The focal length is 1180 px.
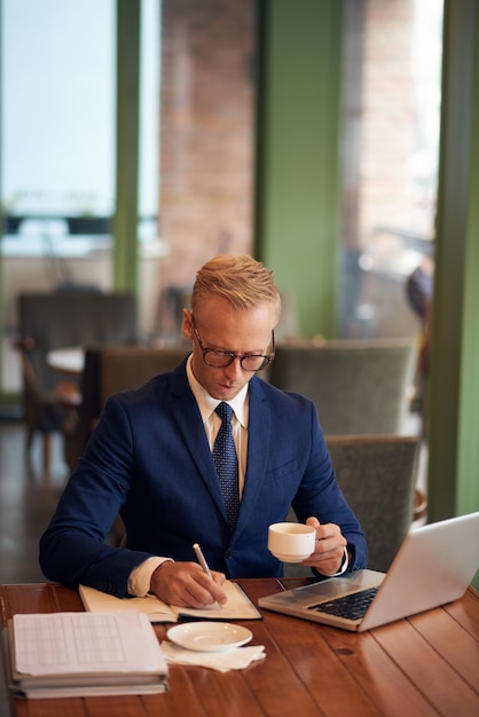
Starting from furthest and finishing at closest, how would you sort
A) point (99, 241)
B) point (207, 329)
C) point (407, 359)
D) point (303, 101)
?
point (99, 241)
point (303, 101)
point (407, 359)
point (207, 329)

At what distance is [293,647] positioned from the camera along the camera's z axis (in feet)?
6.71

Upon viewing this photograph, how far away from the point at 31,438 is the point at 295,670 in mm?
5486

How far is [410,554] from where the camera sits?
2.04 m

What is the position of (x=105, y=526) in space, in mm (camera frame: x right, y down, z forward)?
(-274, 344, 2424)

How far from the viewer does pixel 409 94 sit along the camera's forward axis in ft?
25.6

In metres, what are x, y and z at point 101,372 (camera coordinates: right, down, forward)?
(-0.56, 0.06, 4.78)

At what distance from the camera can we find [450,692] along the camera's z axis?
1.88m

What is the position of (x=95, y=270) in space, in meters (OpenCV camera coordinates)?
(-1.10, -0.67, 9.00)

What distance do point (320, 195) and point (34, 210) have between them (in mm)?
2402

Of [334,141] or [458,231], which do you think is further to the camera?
[334,141]

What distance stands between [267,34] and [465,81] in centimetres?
394

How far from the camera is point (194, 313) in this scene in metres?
2.40

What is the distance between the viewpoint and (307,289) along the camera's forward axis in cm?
787

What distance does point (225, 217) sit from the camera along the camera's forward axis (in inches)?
352

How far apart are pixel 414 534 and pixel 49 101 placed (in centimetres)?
734

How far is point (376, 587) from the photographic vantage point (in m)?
2.35

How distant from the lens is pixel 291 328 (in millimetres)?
7090

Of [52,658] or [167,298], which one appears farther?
[167,298]

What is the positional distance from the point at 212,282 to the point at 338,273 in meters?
5.66

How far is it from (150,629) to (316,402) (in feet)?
10.1

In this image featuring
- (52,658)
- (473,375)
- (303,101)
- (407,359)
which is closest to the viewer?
(52,658)

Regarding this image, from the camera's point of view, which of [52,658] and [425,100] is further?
[425,100]
